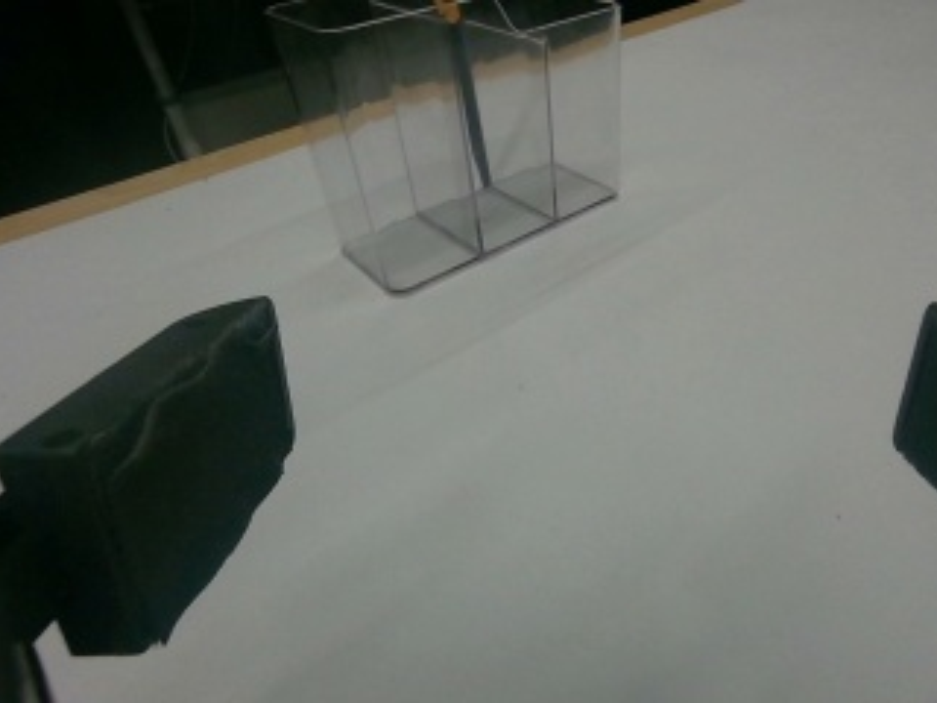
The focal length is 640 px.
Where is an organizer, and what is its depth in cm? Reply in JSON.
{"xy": [458, 95], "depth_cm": 23.0}
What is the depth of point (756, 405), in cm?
19.9
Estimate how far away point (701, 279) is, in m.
0.256
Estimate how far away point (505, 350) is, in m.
0.229
